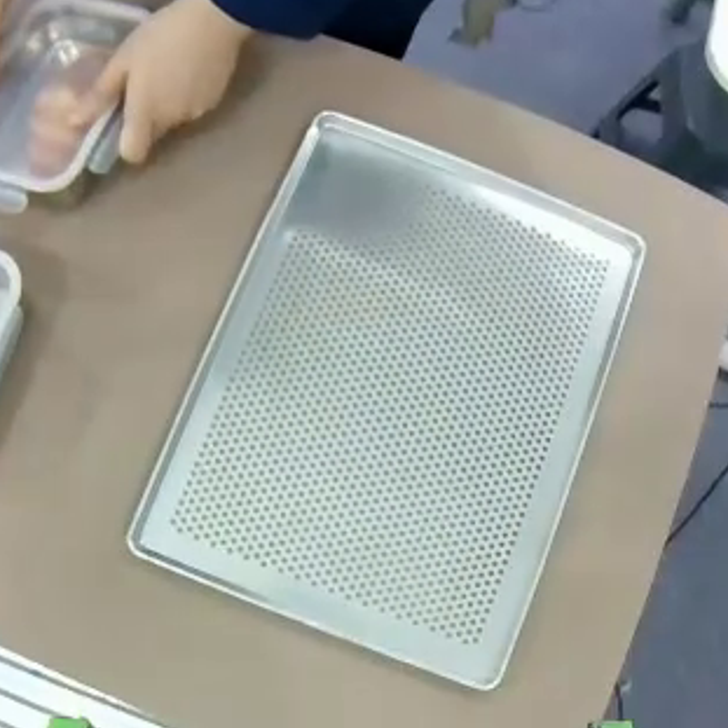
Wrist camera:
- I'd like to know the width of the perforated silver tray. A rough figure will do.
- 0.31 metres
